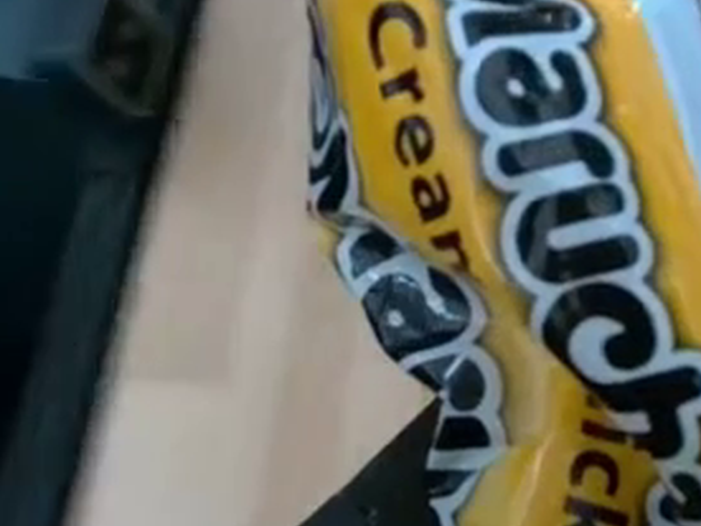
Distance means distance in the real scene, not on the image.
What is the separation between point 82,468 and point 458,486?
10.48 inches

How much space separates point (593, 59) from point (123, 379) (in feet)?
0.911

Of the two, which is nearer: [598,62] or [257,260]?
[598,62]

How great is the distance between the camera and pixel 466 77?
6.9 cm

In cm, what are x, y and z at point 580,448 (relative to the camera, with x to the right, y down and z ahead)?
(1.9, 1.5, 6.5)

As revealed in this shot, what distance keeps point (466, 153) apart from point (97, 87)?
28.8 centimetres

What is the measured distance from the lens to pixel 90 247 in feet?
1.123

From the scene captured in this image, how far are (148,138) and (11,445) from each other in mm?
132

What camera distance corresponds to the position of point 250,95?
0.361m

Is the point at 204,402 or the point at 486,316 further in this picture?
the point at 204,402

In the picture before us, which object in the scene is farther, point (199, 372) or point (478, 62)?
point (199, 372)

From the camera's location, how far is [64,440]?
12.38 inches

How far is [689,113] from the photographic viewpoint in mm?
64

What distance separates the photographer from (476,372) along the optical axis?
7.0cm

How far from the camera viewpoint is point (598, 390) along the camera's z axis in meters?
0.064

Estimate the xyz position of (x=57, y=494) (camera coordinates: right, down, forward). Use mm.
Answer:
(-103, 82, 308)

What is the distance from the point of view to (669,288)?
2.45 inches

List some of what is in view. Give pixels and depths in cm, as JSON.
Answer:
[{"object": "yellow packet", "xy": [554, 293], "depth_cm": 6.6}]
